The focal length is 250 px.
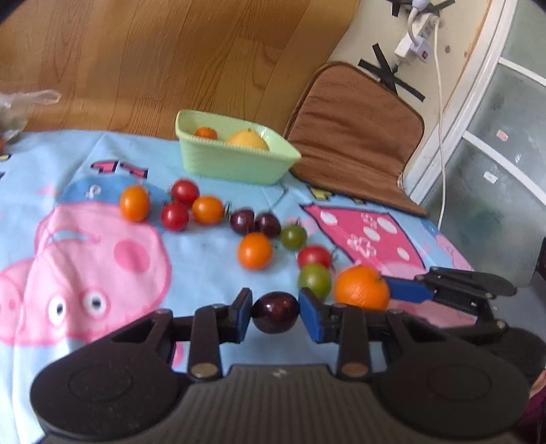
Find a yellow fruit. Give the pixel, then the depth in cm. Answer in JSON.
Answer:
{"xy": [247, 139], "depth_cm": 31.0}

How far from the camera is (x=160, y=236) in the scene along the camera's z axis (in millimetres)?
200

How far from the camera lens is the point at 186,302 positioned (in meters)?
0.164

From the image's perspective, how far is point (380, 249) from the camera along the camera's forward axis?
32.4 cm

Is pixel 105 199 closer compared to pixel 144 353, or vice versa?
pixel 144 353

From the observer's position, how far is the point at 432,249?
0.405 m

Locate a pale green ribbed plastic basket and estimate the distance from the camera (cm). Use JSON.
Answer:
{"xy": [231, 164], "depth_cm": 30.2}

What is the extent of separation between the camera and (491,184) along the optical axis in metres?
0.466

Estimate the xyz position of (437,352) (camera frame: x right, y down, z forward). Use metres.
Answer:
(0.046, 0.034, 0.057)

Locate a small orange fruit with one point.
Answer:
(205, 133)

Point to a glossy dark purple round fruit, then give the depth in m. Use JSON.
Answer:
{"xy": [275, 311], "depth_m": 0.138}

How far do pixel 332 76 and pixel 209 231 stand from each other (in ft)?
1.289

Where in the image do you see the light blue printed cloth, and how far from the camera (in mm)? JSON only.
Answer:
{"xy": [204, 260], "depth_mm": 201}

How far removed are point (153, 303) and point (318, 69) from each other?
46.6cm

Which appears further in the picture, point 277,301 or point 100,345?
point 277,301

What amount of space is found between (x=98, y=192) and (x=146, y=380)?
230mm

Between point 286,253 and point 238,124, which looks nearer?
point 286,253

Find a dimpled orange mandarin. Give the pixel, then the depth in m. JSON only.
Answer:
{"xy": [362, 287], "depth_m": 0.163}

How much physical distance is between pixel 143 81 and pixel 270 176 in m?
0.283

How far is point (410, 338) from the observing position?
70 millimetres

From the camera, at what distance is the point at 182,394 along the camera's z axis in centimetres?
4.9

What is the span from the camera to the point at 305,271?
0.205 metres

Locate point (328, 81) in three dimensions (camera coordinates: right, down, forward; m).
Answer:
(0.094, -0.296, 0.421)
